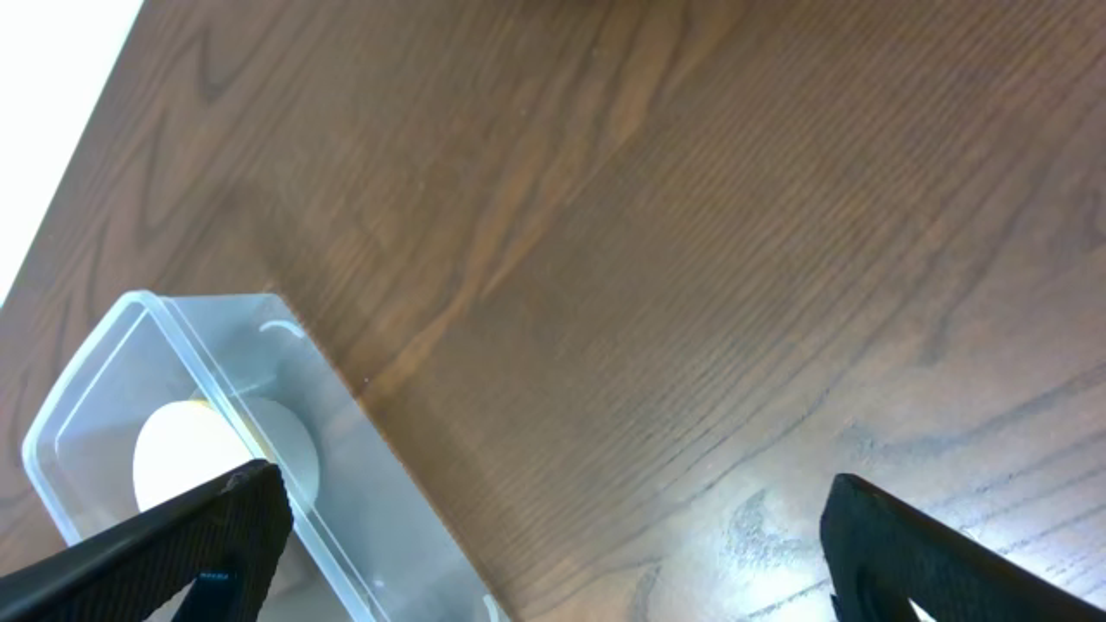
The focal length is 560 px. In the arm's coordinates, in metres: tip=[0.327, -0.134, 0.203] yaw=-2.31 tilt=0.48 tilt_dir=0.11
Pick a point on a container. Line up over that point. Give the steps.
Container: at (386, 579)
Where the gripper would land: (698, 330)
Offset right in the picture: about -0.206 m
Offset up in the picture: about -0.189 m
Picture right, in the arm's axes = (cos(yaw), sin(yaw)) = (cos(-2.31), sin(-2.31)) = (-0.674, -0.739)
Picture up, in the arm's axes = (-sin(yaw), cos(yaw)) = (0.739, -0.674)
Move = offset right * picture right + offset up * picture up = -0.206 * (-0.674, -0.739) + (-0.189) * (0.739, -0.674) = (-0.001, 0.280) m
Goal = tip + move = (0.327, -0.134) + (-0.001, 0.280) = (0.326, 0.146) m
Distance to move = sqrt((-0.001)^2 + 0.280^2) = 0.280 m
Already lined up (within 0.02 m)? 0.280 >= 0.02, so no
